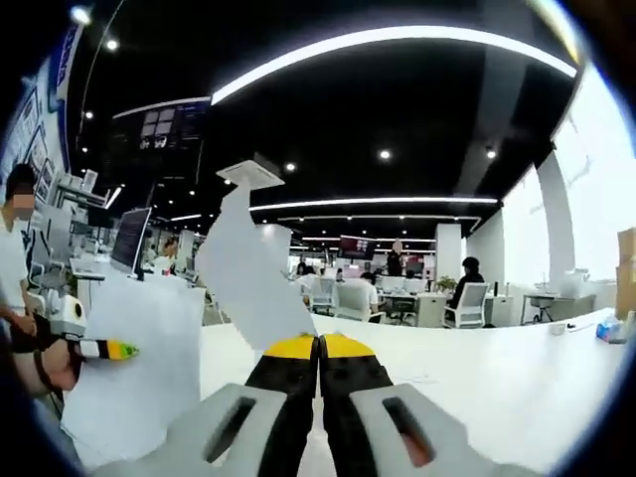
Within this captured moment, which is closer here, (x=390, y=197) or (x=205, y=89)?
(x=205, y=89)

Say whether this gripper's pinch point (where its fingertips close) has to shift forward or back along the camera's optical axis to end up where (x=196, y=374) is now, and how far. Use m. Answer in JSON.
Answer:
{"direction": "forward", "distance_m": 0.073}

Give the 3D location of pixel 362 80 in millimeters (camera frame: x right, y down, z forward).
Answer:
(475, -1726, 1729)

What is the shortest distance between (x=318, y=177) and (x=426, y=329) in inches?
140.73

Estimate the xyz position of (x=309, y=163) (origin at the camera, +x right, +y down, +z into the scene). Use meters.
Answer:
(-0.151, -1.369, 3.510)

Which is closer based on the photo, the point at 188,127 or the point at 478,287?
the point at 188,127

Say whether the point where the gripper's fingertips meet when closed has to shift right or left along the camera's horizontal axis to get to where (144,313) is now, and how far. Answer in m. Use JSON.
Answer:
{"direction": "left", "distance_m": 0.280}

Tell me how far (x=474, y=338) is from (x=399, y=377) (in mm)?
502

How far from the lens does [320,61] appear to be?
1532mm

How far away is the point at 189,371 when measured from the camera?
0.199 metres

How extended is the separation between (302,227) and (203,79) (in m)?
4.539

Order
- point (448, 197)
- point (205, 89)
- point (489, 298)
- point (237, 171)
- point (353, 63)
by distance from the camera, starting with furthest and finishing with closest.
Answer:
point (448, 197) → point (237, 171) → point (489, 298) → point (205, 89) → point (353, 63)

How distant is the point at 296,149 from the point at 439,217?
3.947 meters

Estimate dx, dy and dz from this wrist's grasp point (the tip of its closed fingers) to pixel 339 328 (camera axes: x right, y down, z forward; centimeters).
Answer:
(8.5, 34.0, 75.8)

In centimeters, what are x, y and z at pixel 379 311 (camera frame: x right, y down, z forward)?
(74.1, 85.7, 236.6)

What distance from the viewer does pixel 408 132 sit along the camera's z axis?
7.859ft

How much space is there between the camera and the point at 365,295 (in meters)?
2.280

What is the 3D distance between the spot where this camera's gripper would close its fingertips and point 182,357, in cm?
23.8

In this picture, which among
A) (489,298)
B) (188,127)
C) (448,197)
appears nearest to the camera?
(188,127)

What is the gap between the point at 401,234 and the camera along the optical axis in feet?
19.702

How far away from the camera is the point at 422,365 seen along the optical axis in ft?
1.493

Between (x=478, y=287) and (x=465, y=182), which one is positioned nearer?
(x=478, y=287)

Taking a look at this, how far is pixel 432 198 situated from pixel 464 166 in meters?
1.061

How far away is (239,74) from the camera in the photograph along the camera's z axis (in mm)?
1349

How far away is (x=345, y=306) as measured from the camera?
247.9cm

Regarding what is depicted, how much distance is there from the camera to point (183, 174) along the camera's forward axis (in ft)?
2.077

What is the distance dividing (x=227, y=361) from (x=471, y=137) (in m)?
3.349
